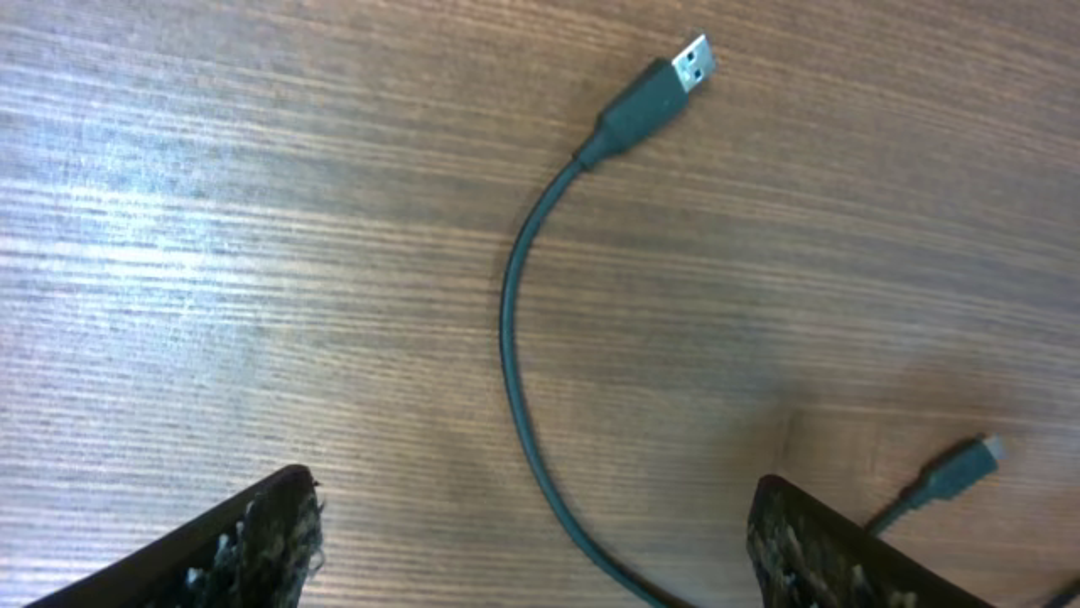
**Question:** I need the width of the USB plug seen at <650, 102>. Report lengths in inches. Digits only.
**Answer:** 0.6

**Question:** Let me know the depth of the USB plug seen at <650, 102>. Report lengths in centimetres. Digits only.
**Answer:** 15.8

